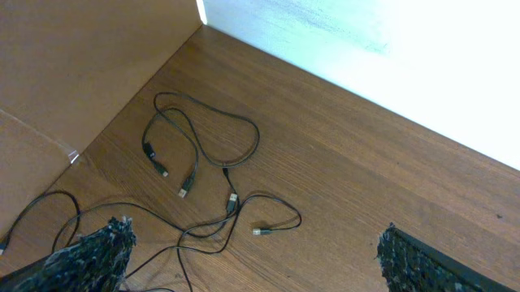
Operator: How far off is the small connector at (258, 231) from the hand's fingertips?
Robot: 14.8 in from the fingertips.
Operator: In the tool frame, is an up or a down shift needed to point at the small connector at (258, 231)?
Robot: Move down.
